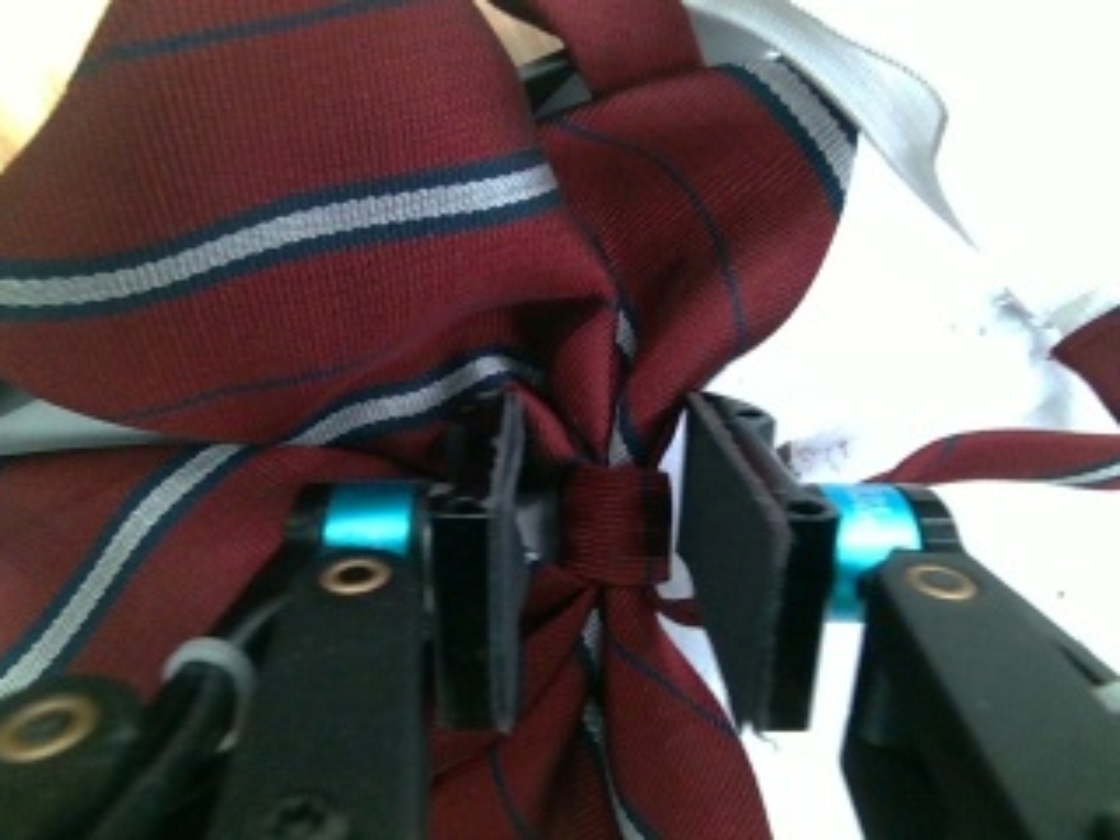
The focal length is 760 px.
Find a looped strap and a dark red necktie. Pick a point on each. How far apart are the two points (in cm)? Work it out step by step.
Looped strap: at (617, 498), depth ≈ 8.4 cm
Dark red necktie: at (288, 250), depth ≈ 6.9 cm
Offset in the image plane ≈ 4.0 cm
Depth offset = 8.4 - 6.9 = 1.5 cm
Distance = sqrt(offset in the image plane^2 + depth offset^2) = sqrt(4.0^2 + 1.5^2) = 4.3 cm
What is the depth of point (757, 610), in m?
0.074
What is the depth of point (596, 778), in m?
0.087
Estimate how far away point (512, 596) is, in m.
0.079
